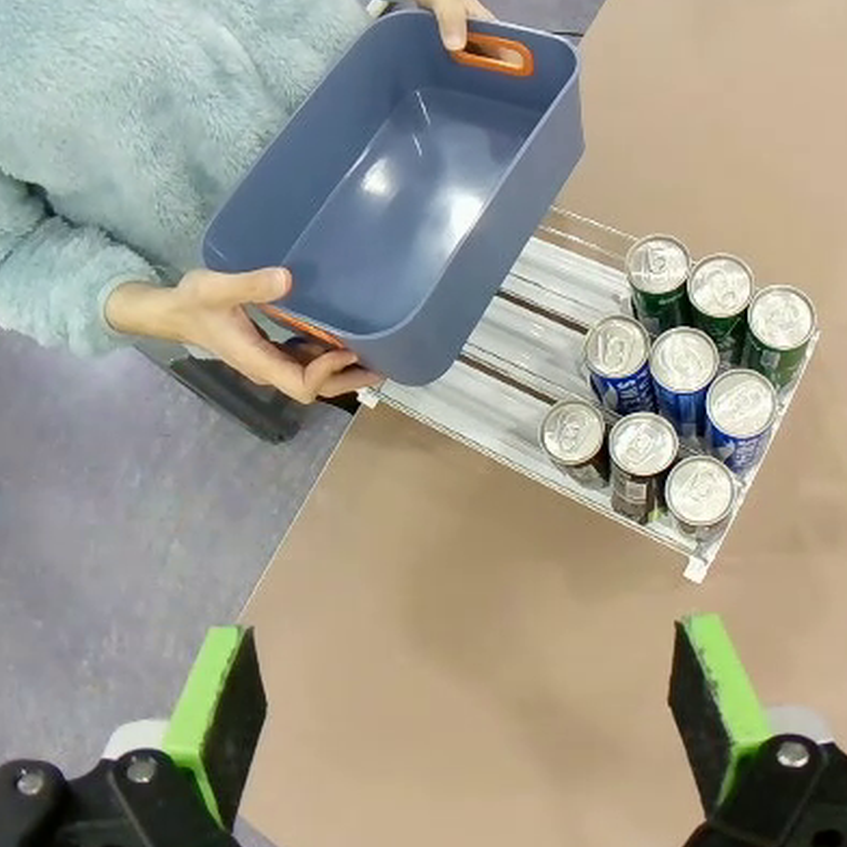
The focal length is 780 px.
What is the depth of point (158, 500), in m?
1.893
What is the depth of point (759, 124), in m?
0.755
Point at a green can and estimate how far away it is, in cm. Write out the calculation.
Location: (660, 258)
Edge pixels: (631, 290), (685, 280)
Apparent size = sqrt((685 - 631)**2 + (290 - 280)**2) = 55 px
Actual size ~ 3.9 cm
Distance = focal length * actual size / apparent size = 780 * 3.9 / 55 = 55.3 cm
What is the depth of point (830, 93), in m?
0.742
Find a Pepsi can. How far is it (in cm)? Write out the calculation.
Location: (616, 344)
Edge pixels: (587, 368), (647, 362)
Apparent size = sqrt((647 - 587)**2 + (368 - 362)**2) = 60 px
Actual size ~ 4.6 cm
Distance = focal length * actual size / apparent size = 780 * 4.6 / 60 = 59.8 cm
